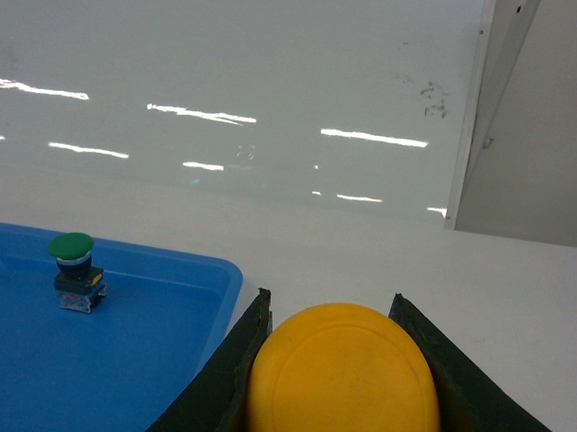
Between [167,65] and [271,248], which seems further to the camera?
[167,65]

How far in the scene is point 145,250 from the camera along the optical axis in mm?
429

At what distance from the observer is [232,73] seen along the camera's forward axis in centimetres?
62.2

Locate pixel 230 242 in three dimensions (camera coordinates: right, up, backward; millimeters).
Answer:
(-80, -37, -520)

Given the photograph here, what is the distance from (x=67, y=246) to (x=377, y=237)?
413 millimetres

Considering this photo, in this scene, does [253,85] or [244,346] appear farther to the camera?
[253,85]

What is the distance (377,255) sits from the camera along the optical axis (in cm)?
53.3

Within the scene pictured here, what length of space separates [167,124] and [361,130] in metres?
0.33

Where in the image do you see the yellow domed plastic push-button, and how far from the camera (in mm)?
[341, 376], 69 mm

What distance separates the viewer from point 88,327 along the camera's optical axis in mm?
361

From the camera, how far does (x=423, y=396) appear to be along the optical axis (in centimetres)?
6.9

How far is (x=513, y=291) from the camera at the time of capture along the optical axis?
496 mm

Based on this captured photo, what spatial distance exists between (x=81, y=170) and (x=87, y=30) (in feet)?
0.75

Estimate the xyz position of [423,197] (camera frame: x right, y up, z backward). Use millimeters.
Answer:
(234, 32, -636)

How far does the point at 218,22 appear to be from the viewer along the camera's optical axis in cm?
61.2

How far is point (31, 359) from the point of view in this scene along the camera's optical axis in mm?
327

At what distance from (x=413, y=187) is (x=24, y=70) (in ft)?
2.25

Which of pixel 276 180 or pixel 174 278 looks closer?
pixel 174 278

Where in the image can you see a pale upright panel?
[530,116]
